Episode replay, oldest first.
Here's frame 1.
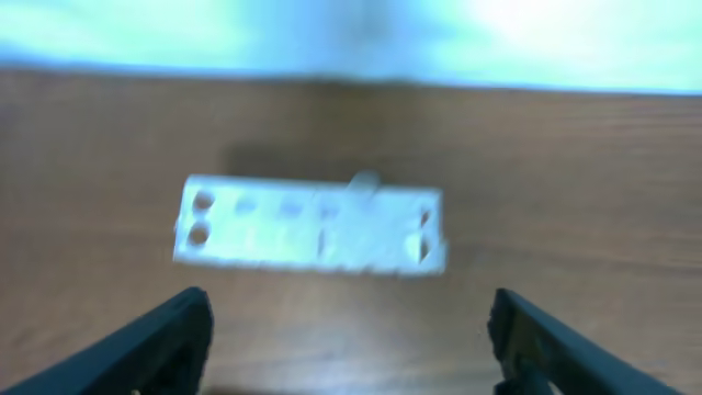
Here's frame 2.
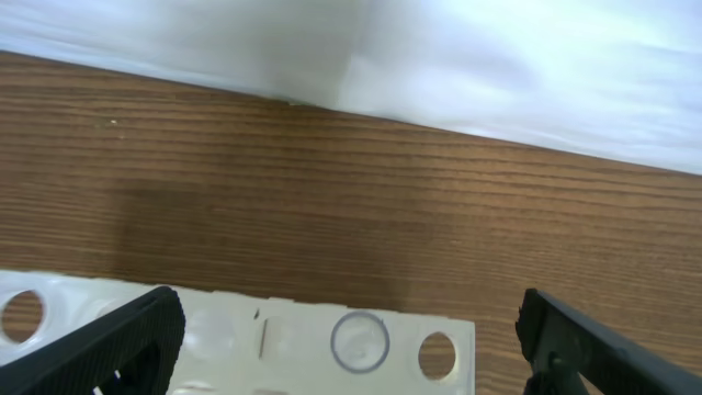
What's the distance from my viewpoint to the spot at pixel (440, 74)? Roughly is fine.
The spot at pixel (440, 74) sits about 227 mm away.
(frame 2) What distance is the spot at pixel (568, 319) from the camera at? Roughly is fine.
It's 80 mm away.
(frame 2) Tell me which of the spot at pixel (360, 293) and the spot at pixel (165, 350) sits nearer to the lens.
Closer: the spot at pixel (165, 350)
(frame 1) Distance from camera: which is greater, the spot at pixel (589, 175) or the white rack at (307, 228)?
The spot at pixel (589, 175), it's more distant.
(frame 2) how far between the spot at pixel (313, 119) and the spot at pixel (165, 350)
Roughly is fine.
199 mm or so.
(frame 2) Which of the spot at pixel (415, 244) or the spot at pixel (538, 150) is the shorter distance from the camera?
The closer one is the spot at pixel (415, 244).
